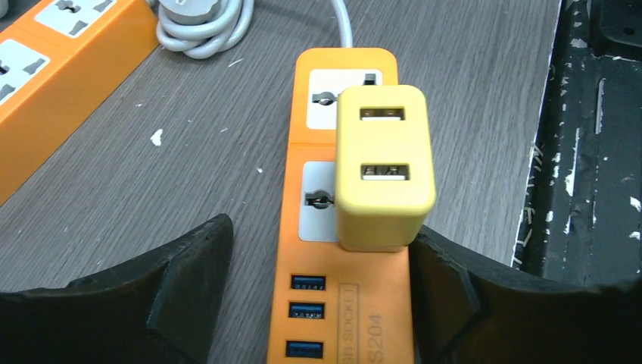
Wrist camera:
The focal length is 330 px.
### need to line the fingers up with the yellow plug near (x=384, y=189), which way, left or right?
I'm going with right.

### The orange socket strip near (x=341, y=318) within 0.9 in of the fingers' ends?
no

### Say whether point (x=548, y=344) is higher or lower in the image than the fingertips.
Point (x=548, y=344) is lower in the image.

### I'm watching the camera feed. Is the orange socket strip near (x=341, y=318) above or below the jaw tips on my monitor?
The orange socket strip near (x=341, y=318) appears below the jaw tips in the image.

